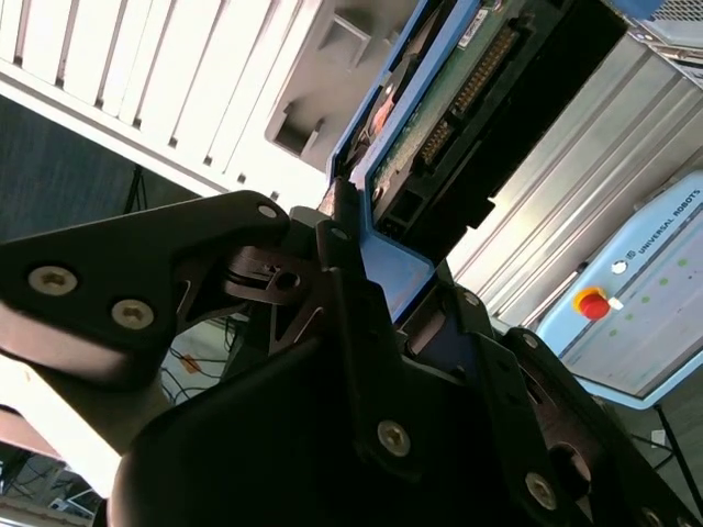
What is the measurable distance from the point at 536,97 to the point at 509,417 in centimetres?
8.2

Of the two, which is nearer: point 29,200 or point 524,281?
point 524,281

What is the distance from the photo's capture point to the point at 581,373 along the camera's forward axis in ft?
1.843

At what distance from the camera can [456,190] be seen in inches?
5.04

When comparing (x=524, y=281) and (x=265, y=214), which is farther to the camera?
(x=524, y=281)

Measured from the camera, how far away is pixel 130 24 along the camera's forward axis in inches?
15.79

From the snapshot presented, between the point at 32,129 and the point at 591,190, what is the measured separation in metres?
1.493

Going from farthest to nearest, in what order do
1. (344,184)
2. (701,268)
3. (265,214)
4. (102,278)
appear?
(701,268) > (344,184) > (265,214) > (102,278)

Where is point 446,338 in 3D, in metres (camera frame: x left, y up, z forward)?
(-0.025, -0.021, 0.115)

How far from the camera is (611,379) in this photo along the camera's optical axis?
0.569 meters

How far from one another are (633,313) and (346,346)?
551 mm

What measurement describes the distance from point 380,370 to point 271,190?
42.8 cm

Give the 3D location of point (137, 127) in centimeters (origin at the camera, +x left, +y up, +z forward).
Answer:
(22.3, 14.0, 45.3)

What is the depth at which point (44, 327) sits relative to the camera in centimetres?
6.2

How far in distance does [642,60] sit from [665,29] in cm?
8.7

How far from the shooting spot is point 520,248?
509mm

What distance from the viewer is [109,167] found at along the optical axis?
133.0 centimetres

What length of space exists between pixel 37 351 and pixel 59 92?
481mm

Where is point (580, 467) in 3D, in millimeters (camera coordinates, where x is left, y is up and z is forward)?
(-52, -46, 97)

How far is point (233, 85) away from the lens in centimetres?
42.7

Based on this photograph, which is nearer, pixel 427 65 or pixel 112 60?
pixel 427 65

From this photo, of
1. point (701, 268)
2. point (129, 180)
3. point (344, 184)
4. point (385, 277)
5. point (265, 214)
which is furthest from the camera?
point (129, 180)

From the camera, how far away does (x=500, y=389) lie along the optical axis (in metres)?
0.089
